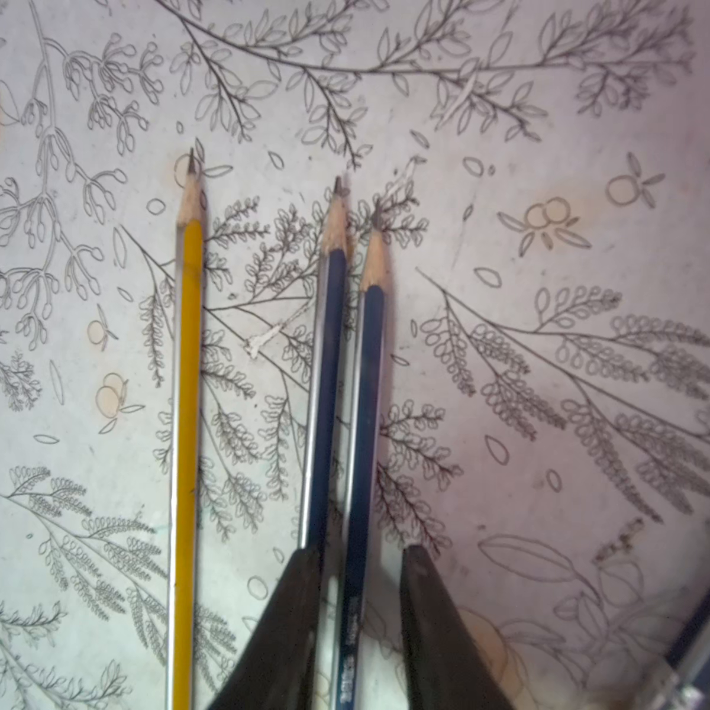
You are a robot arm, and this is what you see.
1. Give a pixel on a blue pencil, and its distance along the optical axis in meters. (Use missing if it's out of view.)
(367, 400), 0.097 m
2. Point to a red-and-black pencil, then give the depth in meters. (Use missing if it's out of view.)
missing
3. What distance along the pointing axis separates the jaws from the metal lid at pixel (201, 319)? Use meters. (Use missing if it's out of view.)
missing
